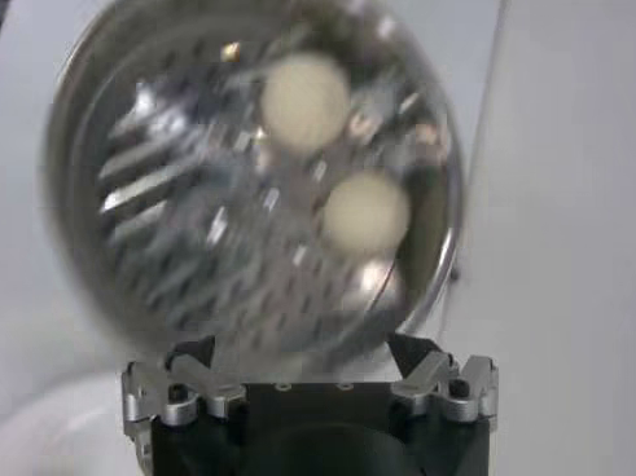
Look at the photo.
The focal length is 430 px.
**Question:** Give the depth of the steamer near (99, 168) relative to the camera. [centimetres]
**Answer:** about 30.5 cm

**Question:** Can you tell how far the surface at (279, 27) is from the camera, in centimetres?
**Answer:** about 35.5 cm

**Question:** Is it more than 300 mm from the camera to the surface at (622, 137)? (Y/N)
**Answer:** Y

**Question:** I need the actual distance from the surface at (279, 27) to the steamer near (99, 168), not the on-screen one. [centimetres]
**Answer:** about 18.6 cm

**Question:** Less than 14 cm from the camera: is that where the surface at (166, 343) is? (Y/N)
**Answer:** N

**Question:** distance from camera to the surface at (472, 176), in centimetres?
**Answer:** about 62.2 cm

